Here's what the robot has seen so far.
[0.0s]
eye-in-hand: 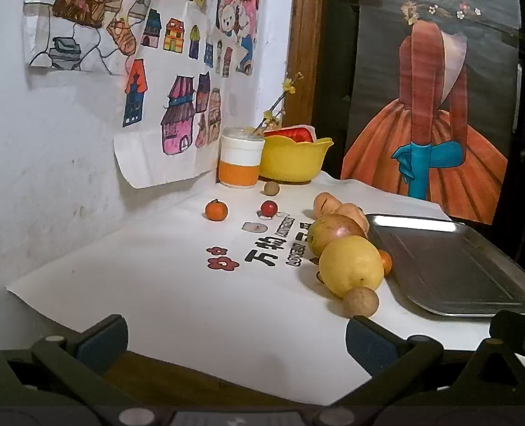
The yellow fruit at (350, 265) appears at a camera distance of 26.9 cm.
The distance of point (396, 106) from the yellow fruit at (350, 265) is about 90.4 cm.
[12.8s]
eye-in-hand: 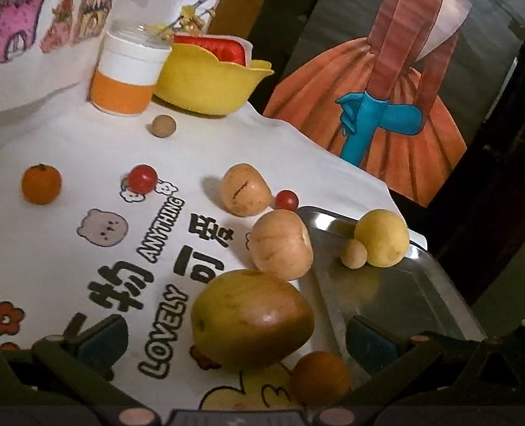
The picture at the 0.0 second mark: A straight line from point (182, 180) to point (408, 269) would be 35.0 cm long.
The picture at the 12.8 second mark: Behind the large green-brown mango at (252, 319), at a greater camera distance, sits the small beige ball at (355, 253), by 15.4 cm.
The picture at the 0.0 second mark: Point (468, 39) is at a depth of 88.6 cm.
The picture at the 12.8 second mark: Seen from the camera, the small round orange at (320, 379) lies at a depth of 16.2 cm.
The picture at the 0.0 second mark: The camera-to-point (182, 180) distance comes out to 52.1 cm.
